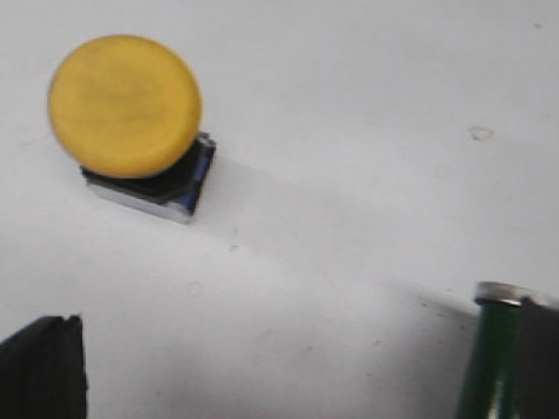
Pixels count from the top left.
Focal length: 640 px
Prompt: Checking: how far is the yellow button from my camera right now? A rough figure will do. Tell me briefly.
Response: The distance from the camera to the yellow button is 6 inches.

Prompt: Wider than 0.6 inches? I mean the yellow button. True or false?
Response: True.

